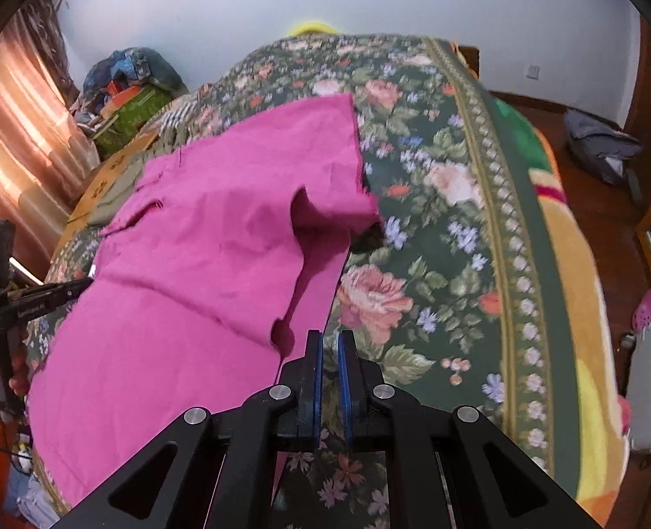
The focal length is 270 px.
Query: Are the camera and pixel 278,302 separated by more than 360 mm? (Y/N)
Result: N
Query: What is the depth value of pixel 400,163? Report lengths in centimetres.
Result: 24.2
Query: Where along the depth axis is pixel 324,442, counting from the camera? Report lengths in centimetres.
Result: 10.7
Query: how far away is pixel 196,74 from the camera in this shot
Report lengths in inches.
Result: 49.7
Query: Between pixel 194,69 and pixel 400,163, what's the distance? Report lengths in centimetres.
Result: 174.5
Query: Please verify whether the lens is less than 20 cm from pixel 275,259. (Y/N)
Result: Y
